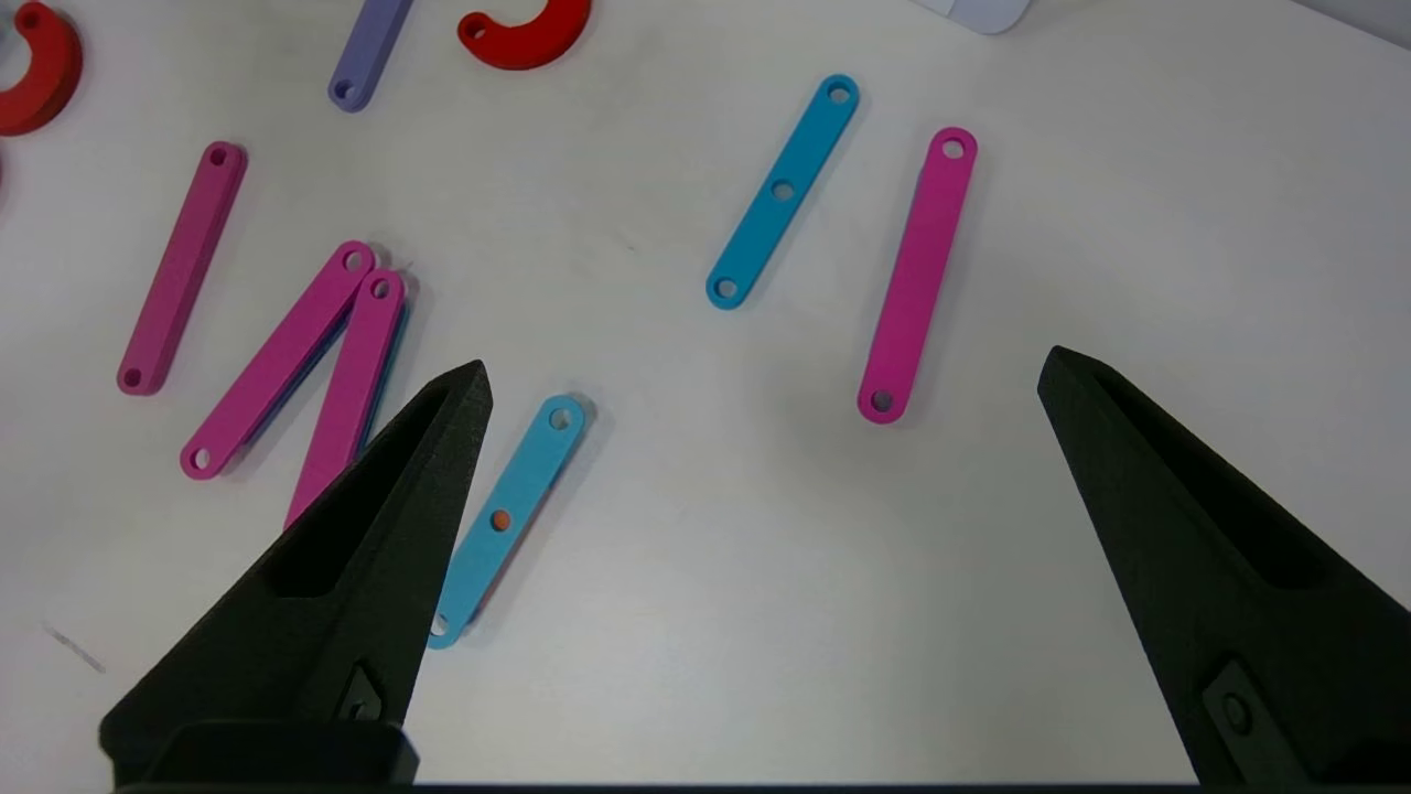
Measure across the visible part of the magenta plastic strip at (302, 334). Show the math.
Real size ~ 13.0 cm
Edges: (192, 477), (369, 248)
Size in the image = sqrt((369 - 192)**2 + (477 - 248)**2) = 289 px
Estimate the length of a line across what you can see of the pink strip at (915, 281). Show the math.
Real size ~ 13.3 cm
Edges: (876, 422), (958, 128)
Size in the image = sqrt((958 - 876)**2 + (422 - 128)**2) = 305 px
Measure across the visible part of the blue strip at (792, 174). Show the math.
Real size ~ 12.1 cm
Edges: (716, 306), (849, 78)
Size in the image = sqrt((849 - 716)**2 + (306 - 78)**2) = 264 px
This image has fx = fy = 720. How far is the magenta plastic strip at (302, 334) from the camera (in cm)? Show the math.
Distance from the camera = focal length * real size / size in the image = 720 * 13.0 / 289 = 32.4 cm
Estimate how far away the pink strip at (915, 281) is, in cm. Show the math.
Distance from the camera = focal length * real size / size in the image = 720 * 13.3 / 305 = 31.4 cm
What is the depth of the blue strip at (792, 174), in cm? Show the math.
Distance from the camera = focal length * real size / size in the image = 720 * 12.1 / 264 = 33.0 cm
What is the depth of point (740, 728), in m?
0.29
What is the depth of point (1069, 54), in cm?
32.1
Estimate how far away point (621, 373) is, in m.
0.32
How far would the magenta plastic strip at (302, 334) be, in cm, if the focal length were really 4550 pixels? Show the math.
Distance from the camera = focal length * real size / size in the image = 4550 * 13.0 / 289 = 204.7 cm
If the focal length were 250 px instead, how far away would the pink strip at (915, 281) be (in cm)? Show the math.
Distance from the camera = focal length * real size / size in the image = 250 * 13.3 / 305 = 10.9 cm
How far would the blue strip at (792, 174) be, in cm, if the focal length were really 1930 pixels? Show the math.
Distance from the camera = focal length * real size / size in the image = 1930 * 12.1 / 264 = 88.5 cm
